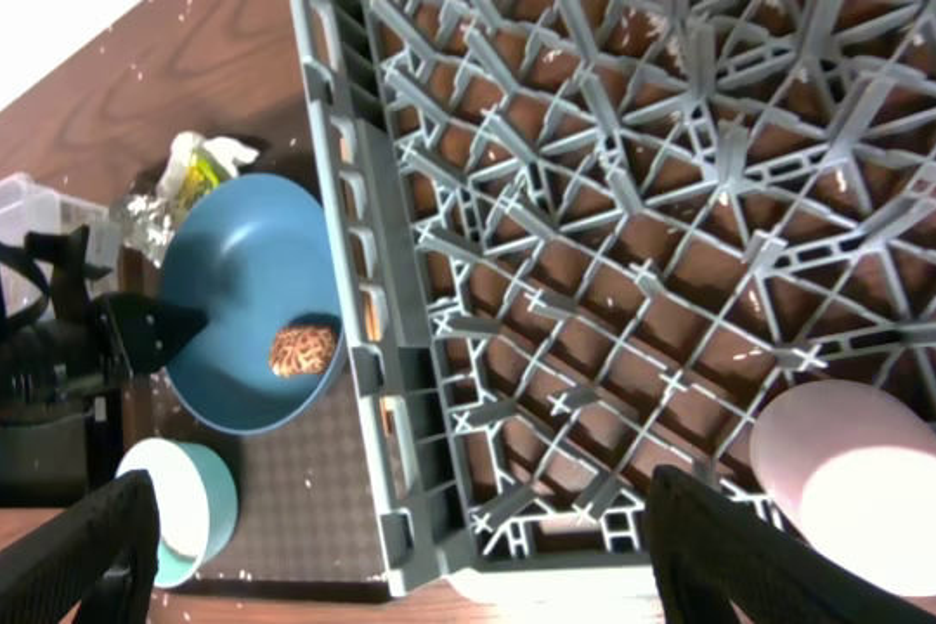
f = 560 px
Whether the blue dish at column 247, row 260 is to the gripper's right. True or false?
False.
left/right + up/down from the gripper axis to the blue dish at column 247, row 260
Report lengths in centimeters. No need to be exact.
Left by 15 centimeters, then down by 10 centimeters.
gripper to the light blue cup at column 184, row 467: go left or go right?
left
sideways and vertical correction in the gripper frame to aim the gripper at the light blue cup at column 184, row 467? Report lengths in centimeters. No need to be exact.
Left by 19 centimeters, then down by 24 centimeters.
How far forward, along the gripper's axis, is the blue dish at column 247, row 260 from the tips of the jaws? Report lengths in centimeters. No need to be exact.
Approximately 40 centimeters.
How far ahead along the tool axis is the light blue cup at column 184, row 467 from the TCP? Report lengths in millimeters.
Approx. 299 millimeters.
